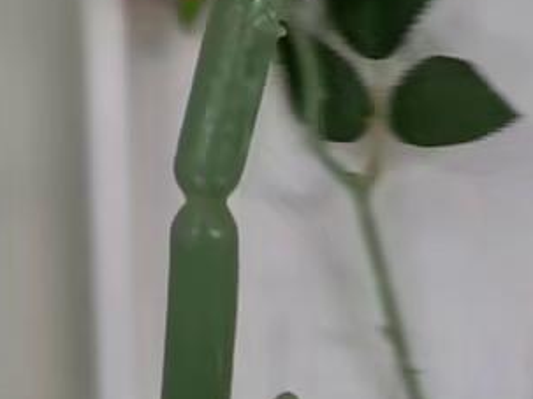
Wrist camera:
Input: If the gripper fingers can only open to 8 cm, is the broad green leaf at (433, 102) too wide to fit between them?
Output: No
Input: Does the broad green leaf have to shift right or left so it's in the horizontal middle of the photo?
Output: Left
